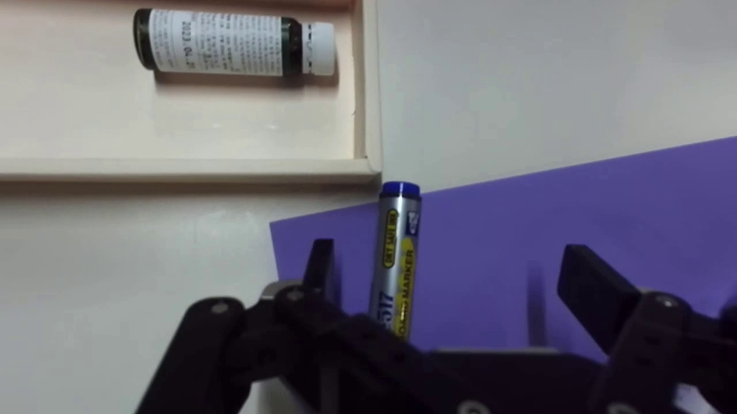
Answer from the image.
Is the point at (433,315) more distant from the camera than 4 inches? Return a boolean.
true

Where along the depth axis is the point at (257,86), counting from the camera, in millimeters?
around 190 millimeters

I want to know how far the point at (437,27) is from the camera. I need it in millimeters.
around 213 millimeters

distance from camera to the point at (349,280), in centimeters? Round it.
around 18 centimeters

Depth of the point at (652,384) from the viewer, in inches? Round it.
around 3 inches

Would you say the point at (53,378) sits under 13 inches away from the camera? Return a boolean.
true

